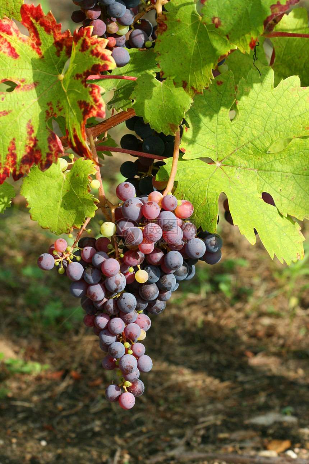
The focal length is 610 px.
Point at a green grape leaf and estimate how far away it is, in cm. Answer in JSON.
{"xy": [59, 196], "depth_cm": 45.6}
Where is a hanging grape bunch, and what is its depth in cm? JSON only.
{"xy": [132, 265], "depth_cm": 44.5}
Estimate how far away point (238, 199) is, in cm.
47.0
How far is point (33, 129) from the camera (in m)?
0.418
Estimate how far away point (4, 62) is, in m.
0.422
